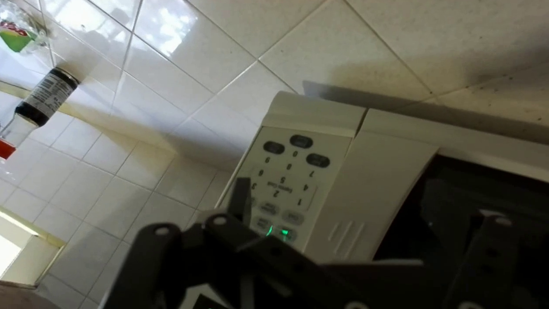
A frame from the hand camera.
Operator: Can you tell me whether the spot at (16, 225) or the spot at (428, 298) is closer to the camera?
Robot: the spot at (428, 298)
Operator: camera to the spot at (166, 14) distance pls
Robot: 29.1 centimeters
Operator: Tell me how far into the scene the spot at (454, 177) sits, measured from the camera.
Robot: 21.2 centimeters
Operator: whether the spot at (73, 139) is farther from the viewer than the spot at (87, 54)
(Y/N)
Robot: Y
Operator: how far is it the spot at (73, 139) to the spot at (454, 177)
Robot: 81.5 centimeters
Operator: how far the spot at (428, 298) from the spot at (166, 14)
Robot: 29.9 centimeters
Operator: i need the depth for the spot at (276, 152)
Robot: 24.5 centimeters
